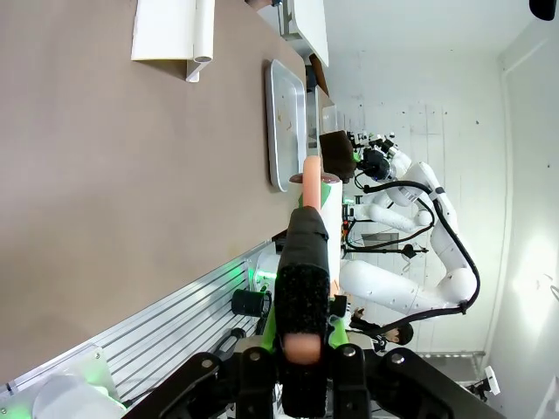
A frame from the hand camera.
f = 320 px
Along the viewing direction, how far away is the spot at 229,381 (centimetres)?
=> 9.2 cm
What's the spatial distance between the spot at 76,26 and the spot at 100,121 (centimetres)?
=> 12.3 cm
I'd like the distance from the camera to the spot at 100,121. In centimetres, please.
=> 32.2 cm
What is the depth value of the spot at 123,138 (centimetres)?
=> 35.9 cm
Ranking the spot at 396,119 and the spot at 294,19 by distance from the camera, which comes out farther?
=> The spot at 396,119
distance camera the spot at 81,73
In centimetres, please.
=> 28.5 cm
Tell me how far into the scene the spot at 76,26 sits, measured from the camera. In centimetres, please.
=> 26.1 cm
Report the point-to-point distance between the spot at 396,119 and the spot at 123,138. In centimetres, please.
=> 351.8 cm
